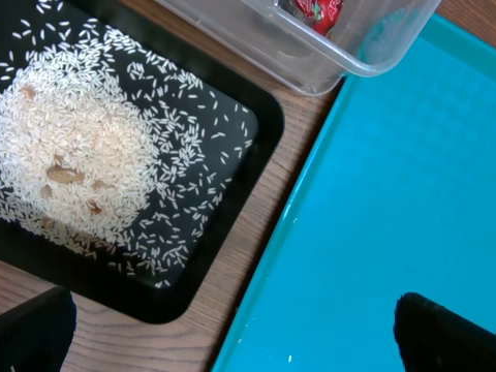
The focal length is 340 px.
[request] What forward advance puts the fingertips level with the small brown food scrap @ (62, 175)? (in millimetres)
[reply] 159 mm forward.
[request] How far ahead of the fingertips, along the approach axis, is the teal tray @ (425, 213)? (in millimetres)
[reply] 190 mm in the pointing direction.
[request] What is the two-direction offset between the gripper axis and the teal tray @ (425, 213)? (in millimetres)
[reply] The in-plane displacement from the gripper axis to the teal tray @ (425, 213) amounts to 170 mm to the right and 82 mm down.
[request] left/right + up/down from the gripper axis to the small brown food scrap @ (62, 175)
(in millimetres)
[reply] Move the gripper 131 mm to the left and 31 mm down.
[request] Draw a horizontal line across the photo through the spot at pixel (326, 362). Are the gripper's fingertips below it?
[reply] No.
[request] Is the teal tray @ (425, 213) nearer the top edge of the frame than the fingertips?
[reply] Yes.
